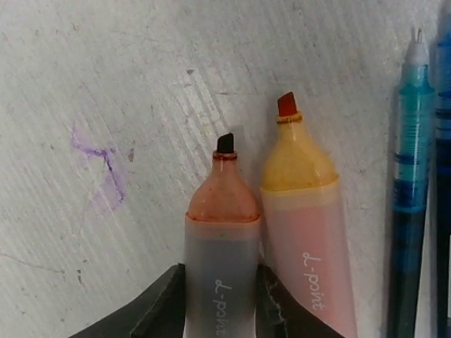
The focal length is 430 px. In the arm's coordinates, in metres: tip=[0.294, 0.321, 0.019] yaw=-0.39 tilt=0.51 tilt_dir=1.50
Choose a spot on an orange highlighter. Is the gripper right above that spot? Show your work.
Orange highlighter: at (301, 189)
Spot straight below the gripper: (220, 275)
Offset right in the picture ~ 0.026 m
Offset up in the picture ~ 0.038 m
Picture right, in the arm's axes = (cos(yaw), sin(yaw)) = (cos(-0.39), sin(-0.39)) = (0.925, -0.380)
Picture up, in the arm's axes = (-sin(yaw), cos(yaw)) = (0.380, 0.925)
Move = offset right * picture right + offset up * picture up = 0.026 * (0.925, -0.380) + 0.038 * (0.380, 0.925) = (0.038, 0.025) m
New position = tip + move = (0.294, 0.321) + (0.038, 0.025) = (0.332, 0.346) m
Length of the move = sqrt(0.038**2 + 0.025**2) = 0.045 m
Lined up (within 0.02 m)? 0.045 >= 0.02, so no
